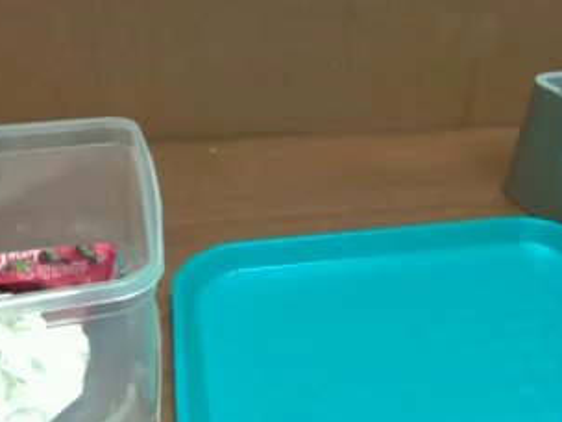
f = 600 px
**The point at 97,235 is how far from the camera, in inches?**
~15.8 in.

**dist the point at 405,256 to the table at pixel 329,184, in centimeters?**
~13.0 cm.

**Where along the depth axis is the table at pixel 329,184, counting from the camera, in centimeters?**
~53.8 cm.

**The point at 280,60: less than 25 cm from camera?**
No.

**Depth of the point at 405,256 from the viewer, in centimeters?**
~43.1 cm.

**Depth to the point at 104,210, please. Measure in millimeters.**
~394 mm.

